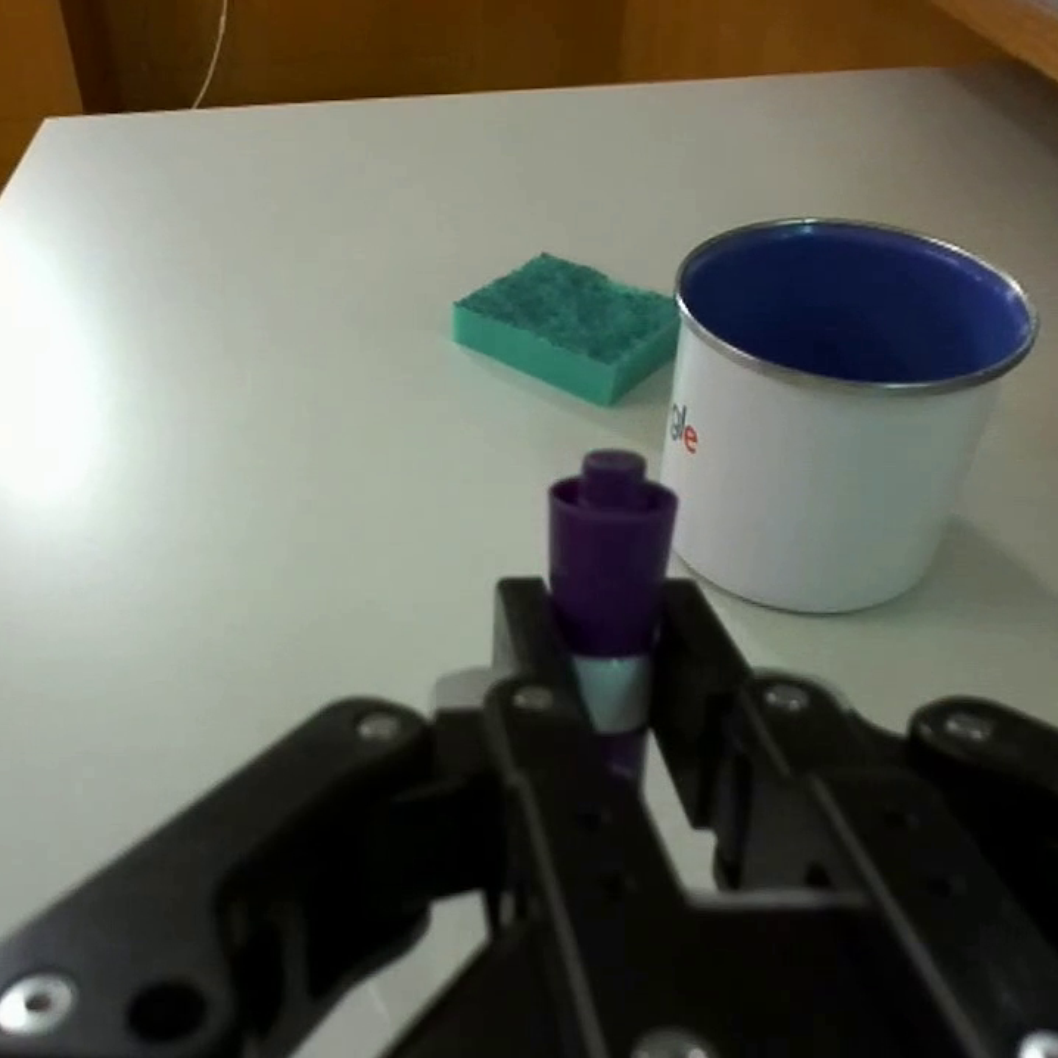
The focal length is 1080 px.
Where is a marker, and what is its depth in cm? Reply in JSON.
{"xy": [610, 553], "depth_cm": 15.4}
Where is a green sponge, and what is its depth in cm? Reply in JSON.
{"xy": [565, 323], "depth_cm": 45.7}
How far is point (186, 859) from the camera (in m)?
0.098
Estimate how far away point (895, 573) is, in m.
0.338
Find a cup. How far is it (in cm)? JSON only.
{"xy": [818, 472], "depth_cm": 30.9}
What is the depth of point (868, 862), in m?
0.091
